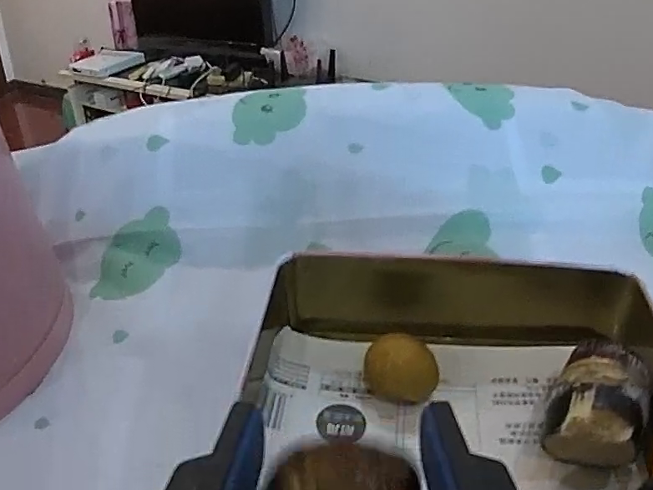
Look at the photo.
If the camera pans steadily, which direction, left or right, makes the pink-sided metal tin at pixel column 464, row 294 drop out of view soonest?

left

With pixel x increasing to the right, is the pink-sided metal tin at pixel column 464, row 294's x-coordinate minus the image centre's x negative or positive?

positive

